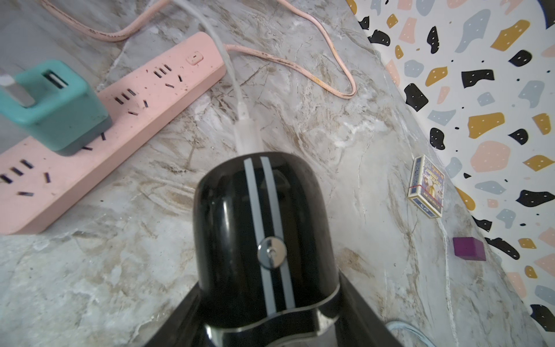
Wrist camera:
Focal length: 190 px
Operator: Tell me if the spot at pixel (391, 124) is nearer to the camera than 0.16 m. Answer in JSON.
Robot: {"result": false}
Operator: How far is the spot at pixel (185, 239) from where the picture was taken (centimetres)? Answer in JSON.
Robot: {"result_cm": 18.1}
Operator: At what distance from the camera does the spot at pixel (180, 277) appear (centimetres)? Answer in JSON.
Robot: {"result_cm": 17.2}
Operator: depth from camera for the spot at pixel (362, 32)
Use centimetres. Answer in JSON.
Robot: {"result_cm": 42.1}
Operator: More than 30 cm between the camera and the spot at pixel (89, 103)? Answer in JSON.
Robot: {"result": false}
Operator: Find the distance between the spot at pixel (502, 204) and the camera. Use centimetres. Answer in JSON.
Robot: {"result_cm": 38.5}
